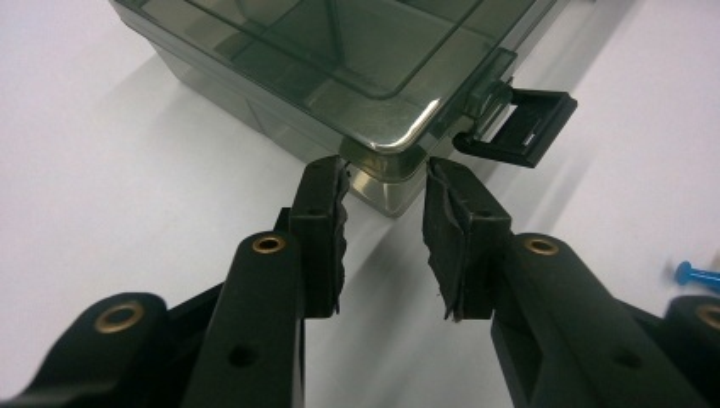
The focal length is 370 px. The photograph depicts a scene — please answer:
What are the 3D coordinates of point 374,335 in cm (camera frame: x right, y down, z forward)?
(0.4, 4.0, 11.3)

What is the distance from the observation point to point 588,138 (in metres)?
0.14

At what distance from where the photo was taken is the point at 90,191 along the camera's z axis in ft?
0.48

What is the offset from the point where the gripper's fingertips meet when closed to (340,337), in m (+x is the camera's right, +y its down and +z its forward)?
(-0.016, 0.039, 0.003)

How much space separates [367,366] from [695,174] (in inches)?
5.11

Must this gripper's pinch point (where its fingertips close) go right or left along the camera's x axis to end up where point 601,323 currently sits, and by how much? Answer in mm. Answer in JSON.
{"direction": "right", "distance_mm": 27}

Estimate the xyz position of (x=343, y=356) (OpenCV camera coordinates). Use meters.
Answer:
(-0.005, 0.046, 0.112)

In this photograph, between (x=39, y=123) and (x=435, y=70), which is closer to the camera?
(x=435, y=70)

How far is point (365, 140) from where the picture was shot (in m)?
0.10

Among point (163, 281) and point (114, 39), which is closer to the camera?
point (163, 281)

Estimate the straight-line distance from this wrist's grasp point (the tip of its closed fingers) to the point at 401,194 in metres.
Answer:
0.007

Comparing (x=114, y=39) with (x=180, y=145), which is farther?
(x=114, y=39)

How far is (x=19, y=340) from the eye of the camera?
123 mm

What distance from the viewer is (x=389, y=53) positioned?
112 mm

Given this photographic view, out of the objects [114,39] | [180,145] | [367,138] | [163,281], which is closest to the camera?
[367,138]

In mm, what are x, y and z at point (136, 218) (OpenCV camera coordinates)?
(-85, 5, 140)

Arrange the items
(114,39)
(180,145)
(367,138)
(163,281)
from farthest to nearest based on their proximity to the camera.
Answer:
(114,39), (180,145), (163,281), (367,138)

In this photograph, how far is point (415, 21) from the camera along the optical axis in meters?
0.12

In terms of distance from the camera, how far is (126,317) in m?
0.06

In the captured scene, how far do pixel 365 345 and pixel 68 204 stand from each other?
0.13 meters

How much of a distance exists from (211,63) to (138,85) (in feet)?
0.24

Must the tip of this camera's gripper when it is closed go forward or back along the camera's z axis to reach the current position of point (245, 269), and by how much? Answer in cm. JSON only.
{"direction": "back", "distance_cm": 4.6}

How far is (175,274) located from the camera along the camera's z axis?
128mm

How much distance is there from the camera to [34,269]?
134 millimetres

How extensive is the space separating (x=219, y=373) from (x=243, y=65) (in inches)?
3.83

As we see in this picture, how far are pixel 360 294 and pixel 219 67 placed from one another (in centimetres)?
8.7

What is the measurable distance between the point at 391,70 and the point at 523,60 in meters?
0.08
